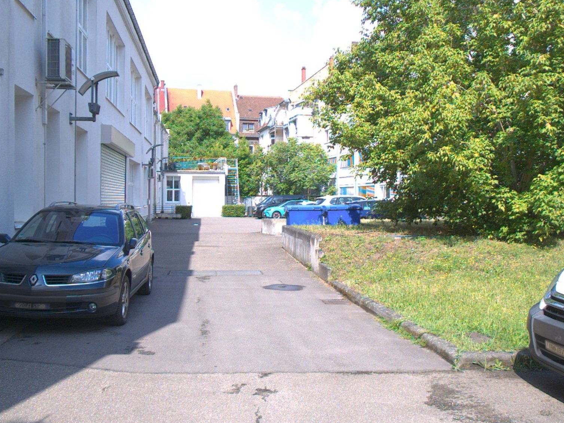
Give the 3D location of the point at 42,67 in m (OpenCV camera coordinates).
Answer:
(-4.57, -2.61, 11.33)

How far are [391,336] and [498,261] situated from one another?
4.91 metres

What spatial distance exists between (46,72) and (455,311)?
28.4 ft

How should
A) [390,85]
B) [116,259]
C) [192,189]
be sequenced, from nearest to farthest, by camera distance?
[116,259] < [390,85] < [192,189]

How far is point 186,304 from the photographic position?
9.57m

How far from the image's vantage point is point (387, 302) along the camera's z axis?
9116 millimetres

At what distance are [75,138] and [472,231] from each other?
9.80 metres

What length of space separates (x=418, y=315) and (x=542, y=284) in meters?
2.51

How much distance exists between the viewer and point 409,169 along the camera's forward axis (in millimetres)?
12692

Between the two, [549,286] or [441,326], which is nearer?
[549,286]

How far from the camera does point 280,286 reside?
11.9 metres

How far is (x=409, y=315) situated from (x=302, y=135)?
63.7m

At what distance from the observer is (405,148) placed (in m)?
15.0

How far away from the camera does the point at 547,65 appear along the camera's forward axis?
1311 cm

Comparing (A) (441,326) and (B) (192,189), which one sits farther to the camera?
(B) (192,189)

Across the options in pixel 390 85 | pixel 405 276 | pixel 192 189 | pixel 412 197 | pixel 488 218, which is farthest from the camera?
pixel 192 189

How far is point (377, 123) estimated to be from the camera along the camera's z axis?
46.8 feet

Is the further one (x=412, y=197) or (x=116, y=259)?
(x=412, y=197)

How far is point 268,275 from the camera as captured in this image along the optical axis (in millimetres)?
13722

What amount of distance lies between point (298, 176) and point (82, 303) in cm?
5317

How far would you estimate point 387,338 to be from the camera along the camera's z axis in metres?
7.44

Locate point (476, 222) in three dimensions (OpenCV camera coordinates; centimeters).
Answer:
(478, 26, 1499)

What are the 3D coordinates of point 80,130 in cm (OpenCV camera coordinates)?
(-503, -193, 1490)
